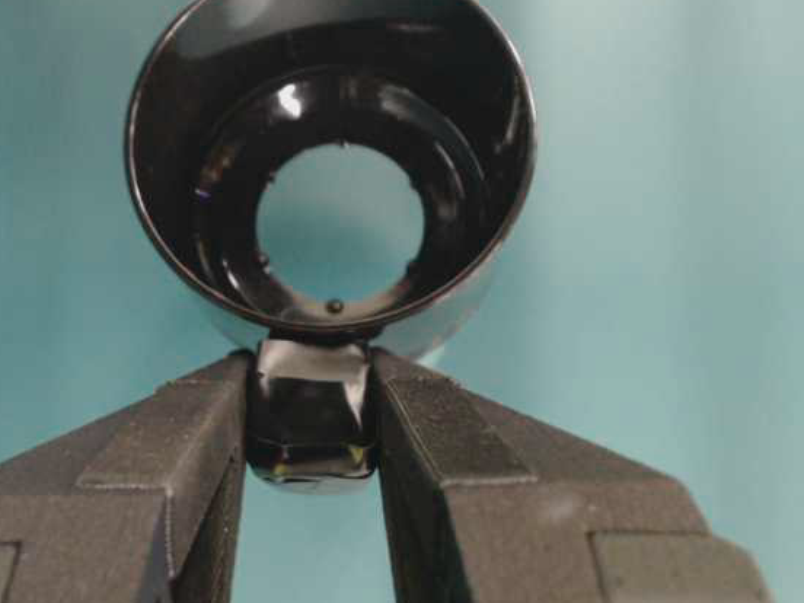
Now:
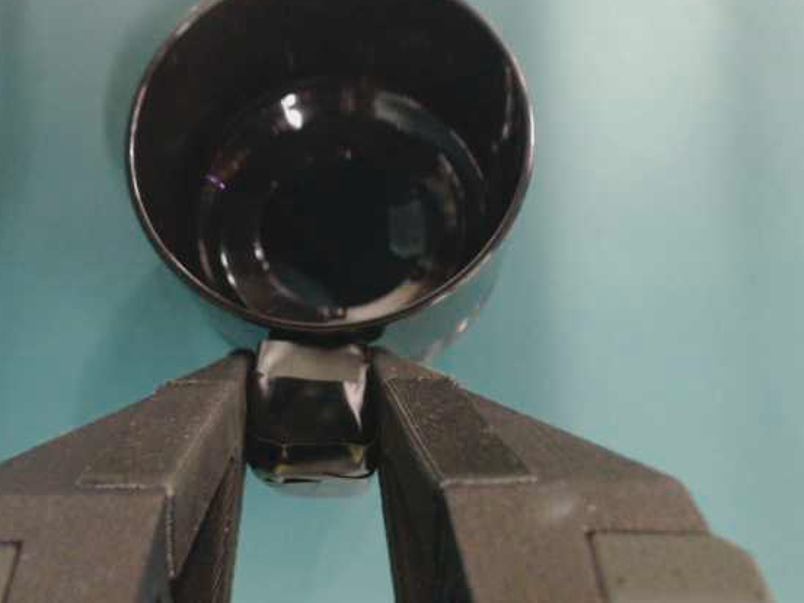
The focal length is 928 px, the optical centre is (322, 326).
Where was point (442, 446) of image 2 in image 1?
on the gripper
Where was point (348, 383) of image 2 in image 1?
moved
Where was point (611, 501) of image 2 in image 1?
on the gripper
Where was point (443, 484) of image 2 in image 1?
on the gripper
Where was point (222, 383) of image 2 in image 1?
on the gripper
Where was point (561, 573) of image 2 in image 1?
on the gripper
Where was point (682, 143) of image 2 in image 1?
out of view
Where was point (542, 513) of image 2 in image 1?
on the gripper
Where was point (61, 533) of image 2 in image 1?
on the gripper
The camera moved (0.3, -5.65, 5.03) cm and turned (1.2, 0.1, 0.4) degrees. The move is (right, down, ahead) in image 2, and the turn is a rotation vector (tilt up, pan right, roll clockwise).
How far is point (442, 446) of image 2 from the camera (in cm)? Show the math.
Same point in image 1: it moves with the camera, so can't triangulate
Estimated depth ≈ 10.6 cm
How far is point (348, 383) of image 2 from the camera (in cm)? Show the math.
Same point in image 1: it moved, so can't triangulate
Estimated depth ≈ 13.4 cm
